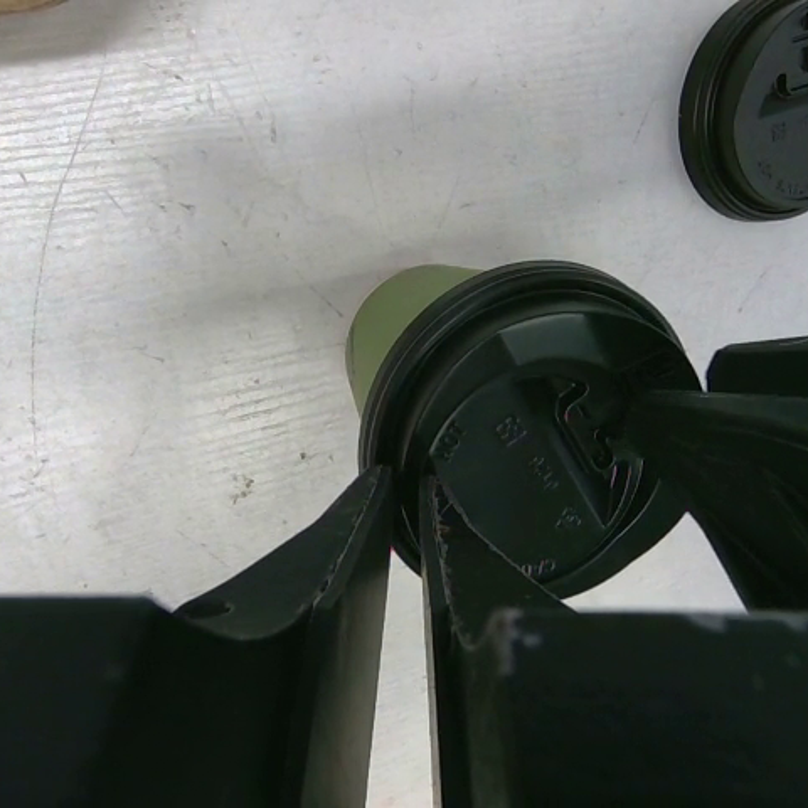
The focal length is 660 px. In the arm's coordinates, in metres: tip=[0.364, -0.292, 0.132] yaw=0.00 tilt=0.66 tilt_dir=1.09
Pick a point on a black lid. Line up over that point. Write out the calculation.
Black lid: pixel (786, 88)
Where the gripper would land: (400, 484)
Gap right in the image ≈ 0.185 m
Gap up in the image ≈ 0.105 m
Image right, in the arm's axes = (cos(yaw), sin(yaw)) = (cos(0.00), sin(0.00)) = (1.000, 0.000)
Image up, in the arm's axes = (-sin(yaw), cos(yaw)) = (0.000, 1.000)
Move = gap right × image right + gap up × image up = 0.185 × (1.000, 0.000) + 0.105 × (0.000, 1.000) = (0.185, 0.105) m
Goal = tip + move = (0.364, -0.292) + (0.185, 0.105) = (0.549, -0.187) m
Distance to move = √(0.185² + 0.105²) = 0.213 m
Lined up to begin with (within 0.02 m)? 0.213 ≥ 0.02, so no
